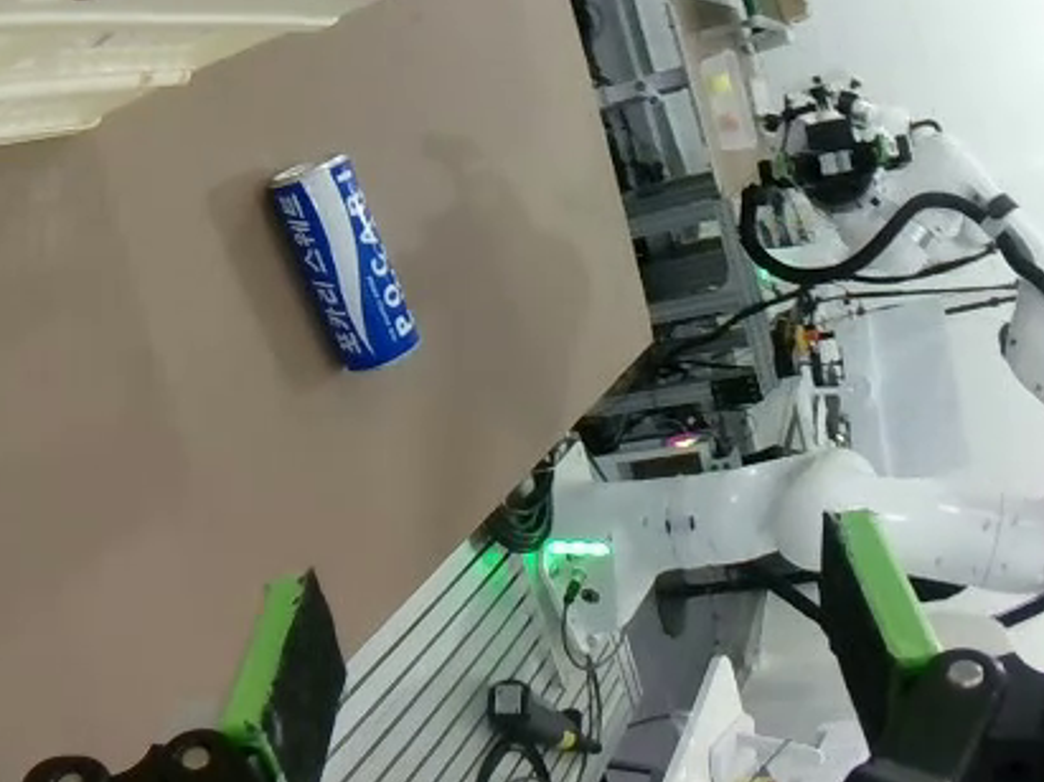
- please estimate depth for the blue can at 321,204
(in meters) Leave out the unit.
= 0.537
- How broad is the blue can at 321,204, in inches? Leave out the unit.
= 2.0
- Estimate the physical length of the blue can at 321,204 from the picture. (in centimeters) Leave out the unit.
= 13.3
